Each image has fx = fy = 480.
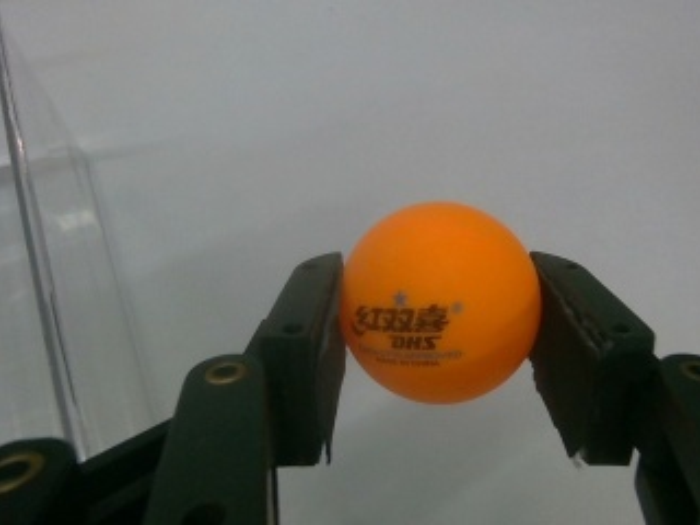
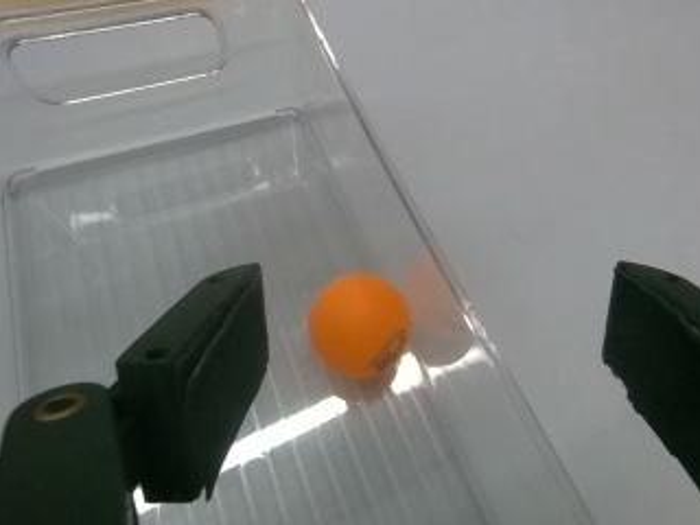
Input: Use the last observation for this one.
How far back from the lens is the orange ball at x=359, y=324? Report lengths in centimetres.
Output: 17.4 centimetres
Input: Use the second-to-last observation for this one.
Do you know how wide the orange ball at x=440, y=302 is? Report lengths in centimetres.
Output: 3.4 centimetres
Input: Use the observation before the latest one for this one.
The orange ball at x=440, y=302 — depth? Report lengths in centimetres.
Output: 7.0 centimetres
